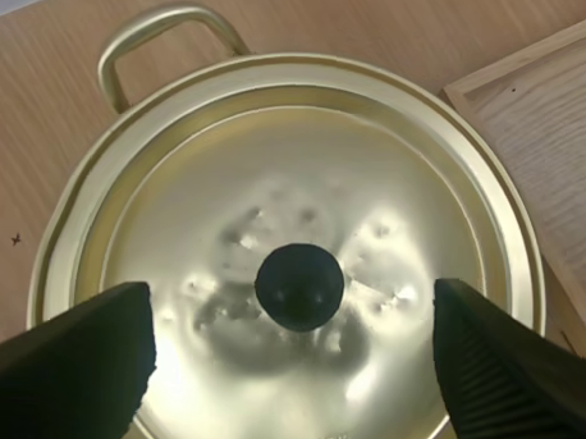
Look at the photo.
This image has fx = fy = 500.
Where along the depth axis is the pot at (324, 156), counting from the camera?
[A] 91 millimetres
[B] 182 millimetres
B
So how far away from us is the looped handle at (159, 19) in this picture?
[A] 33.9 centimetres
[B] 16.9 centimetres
B
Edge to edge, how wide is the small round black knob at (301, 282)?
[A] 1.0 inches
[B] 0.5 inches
A
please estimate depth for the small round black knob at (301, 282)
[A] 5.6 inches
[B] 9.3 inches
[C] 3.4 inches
A
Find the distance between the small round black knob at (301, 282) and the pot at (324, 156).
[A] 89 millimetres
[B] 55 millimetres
B
